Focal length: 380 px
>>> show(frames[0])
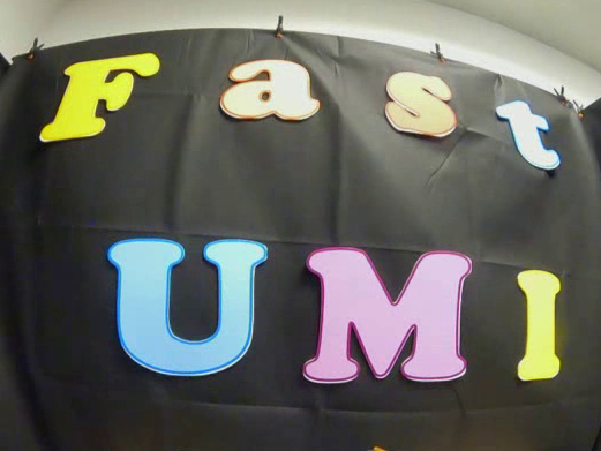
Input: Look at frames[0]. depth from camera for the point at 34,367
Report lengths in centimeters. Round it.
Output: Somewhere near 62 cm.
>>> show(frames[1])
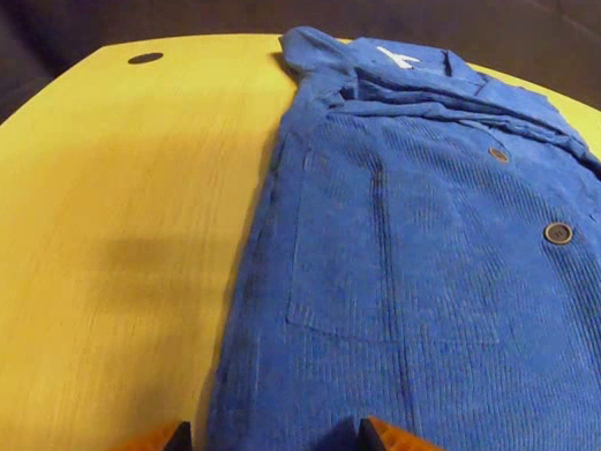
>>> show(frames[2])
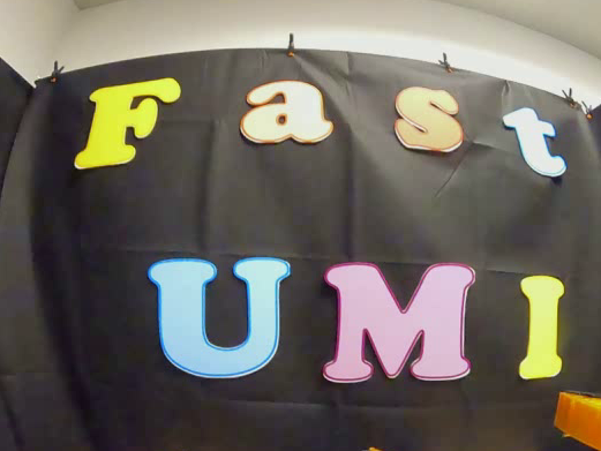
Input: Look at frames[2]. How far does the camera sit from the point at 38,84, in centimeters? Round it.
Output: Close to 96 cm.
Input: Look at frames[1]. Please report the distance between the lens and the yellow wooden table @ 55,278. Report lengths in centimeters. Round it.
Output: 20 cm from the camera.
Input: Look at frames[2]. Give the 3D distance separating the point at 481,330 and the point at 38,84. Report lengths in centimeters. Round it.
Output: Around 158 cm, point to point.
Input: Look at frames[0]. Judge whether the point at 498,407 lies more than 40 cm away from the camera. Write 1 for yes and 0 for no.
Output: 1
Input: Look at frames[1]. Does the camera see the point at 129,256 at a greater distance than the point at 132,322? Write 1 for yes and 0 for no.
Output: 1
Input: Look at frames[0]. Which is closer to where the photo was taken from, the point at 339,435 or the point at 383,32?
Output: Should be the point at 339,435.
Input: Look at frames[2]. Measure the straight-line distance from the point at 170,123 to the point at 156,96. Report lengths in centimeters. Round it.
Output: Around 12 cm, point to point.
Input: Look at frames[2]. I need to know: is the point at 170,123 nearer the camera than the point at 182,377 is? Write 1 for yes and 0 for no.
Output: 0
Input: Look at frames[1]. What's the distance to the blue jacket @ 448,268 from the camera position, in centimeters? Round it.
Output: Approximately 20 cm.
